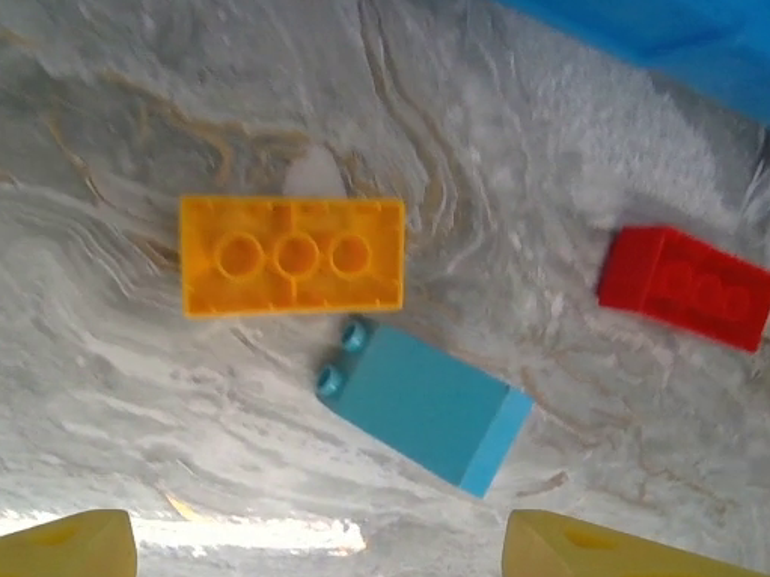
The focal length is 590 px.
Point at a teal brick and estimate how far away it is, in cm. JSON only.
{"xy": [424, 404], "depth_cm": 17.0}
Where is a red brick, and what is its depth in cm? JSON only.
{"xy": [687, 288], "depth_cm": 20.9}
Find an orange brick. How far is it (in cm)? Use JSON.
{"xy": [291, 253], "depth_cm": 16.5}
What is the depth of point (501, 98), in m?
0.201
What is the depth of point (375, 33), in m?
0.184
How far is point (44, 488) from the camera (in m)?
0.172
